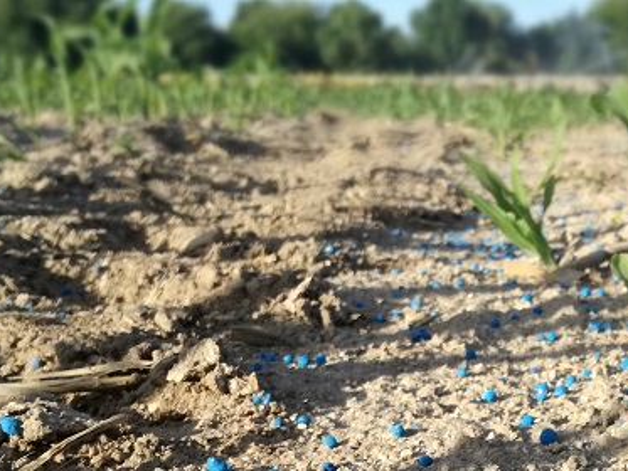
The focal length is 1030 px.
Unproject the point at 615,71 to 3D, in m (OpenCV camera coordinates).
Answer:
(11.80, -6.46, 39.54)

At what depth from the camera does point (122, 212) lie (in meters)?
3.54

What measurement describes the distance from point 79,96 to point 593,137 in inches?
139

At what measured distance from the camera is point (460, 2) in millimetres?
63809

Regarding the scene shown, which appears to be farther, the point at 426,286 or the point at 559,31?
the point at 559,31

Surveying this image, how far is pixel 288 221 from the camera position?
10.7ft

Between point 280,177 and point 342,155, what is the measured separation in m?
0.69

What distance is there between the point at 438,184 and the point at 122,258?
2.02 metres

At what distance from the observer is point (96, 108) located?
6207mm

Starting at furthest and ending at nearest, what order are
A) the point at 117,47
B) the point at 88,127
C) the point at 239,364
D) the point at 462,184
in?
1. the point at 117,47
2. the point at 88,127
3. the point at 462,184
4. the point at 239,364

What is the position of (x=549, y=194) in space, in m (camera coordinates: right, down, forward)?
(0.65, -0.11, 2.79)

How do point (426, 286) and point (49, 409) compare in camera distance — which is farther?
point (426, 286)

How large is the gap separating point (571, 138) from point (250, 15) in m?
48.7

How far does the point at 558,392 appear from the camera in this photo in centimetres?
180

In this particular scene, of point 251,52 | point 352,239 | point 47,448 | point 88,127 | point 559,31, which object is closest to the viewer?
point 47,448

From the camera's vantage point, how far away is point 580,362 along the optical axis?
1.95m

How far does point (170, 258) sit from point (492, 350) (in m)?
0.98

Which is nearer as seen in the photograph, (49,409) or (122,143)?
(49,409)

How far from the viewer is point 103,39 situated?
6947 millimetres

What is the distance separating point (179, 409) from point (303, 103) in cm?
855

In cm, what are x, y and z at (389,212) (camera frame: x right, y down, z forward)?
(26, -8, 356)

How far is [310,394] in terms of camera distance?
1.89 m

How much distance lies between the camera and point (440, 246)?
3.15 m
